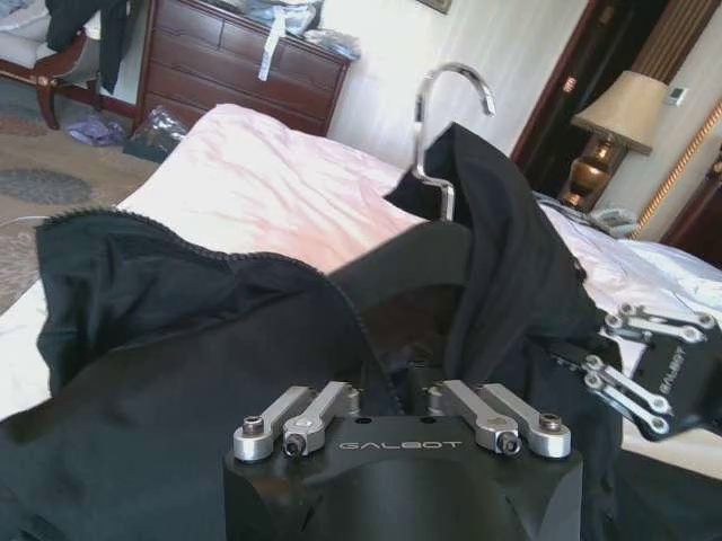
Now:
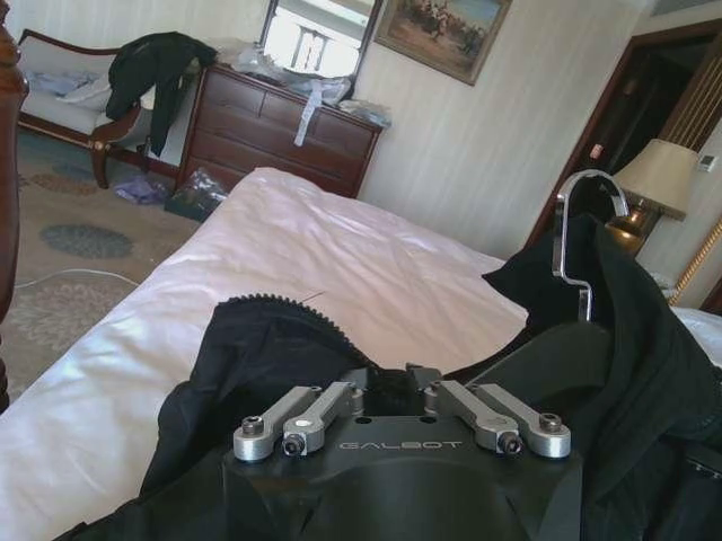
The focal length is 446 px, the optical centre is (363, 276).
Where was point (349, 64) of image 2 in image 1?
out of view
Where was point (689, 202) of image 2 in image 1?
[656, 136]
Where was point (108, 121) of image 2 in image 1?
[51, 52]
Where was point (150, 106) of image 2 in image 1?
[96, 36]
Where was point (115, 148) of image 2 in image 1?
[62, 84]
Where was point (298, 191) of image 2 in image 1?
[261, 128]
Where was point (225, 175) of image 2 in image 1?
[186, 113]
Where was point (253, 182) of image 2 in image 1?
[213, 118]
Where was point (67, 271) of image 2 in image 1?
[22, 218]
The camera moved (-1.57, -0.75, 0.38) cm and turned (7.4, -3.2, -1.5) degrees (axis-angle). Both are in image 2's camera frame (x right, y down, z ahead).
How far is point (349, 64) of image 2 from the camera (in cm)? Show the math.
In image 1: out of view, so can't triangulate
Depth by eye ≈ 314.5 cm
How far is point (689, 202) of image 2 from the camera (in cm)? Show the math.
In image 1: (656, 136)
Lens distortion: small
With the camera's turn undone = (656, 136) rotated by (-7.4, 3.2, 1.5) degrees = (686, 201)
Disparity in x = 686 − 689 = -3 px, too small to triangulate
Depth by eye ≈ 236.9 cm
